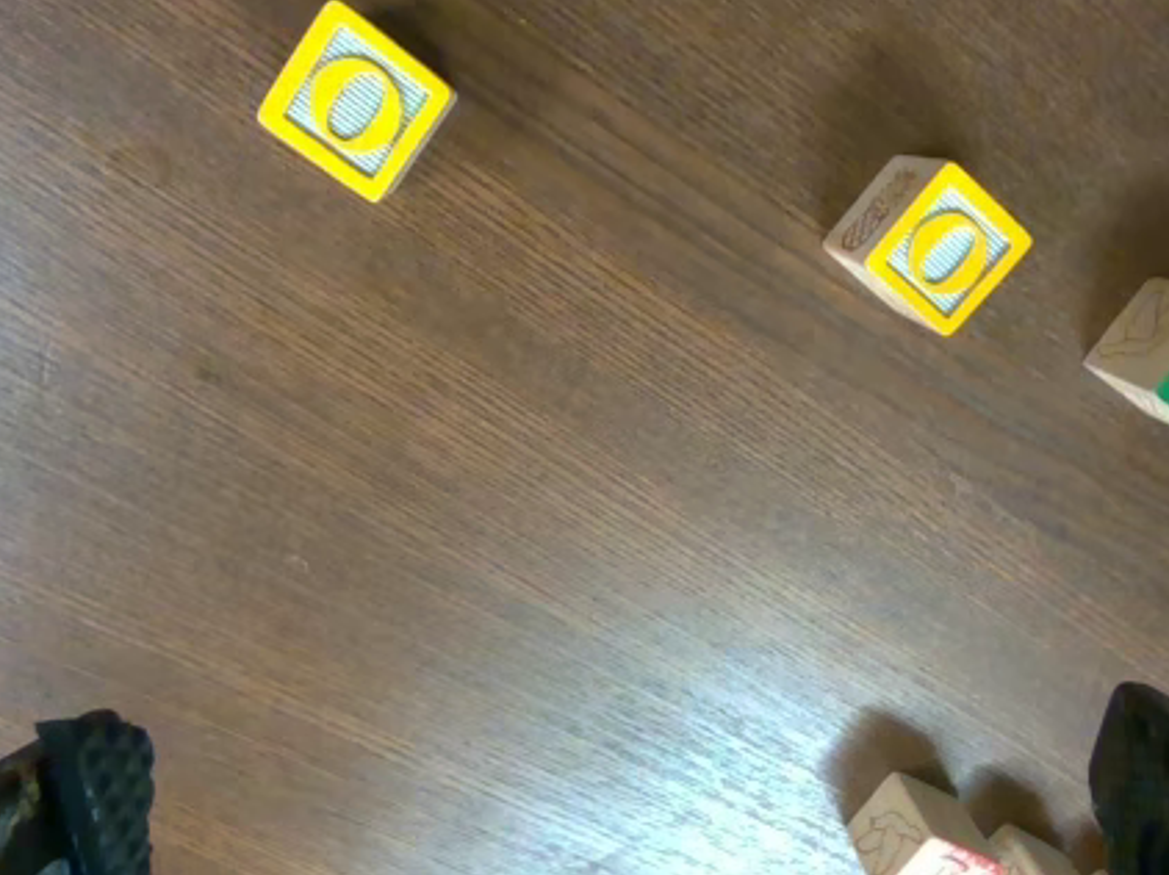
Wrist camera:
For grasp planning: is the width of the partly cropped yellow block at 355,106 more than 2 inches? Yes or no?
no

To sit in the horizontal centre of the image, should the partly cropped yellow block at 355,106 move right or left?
right

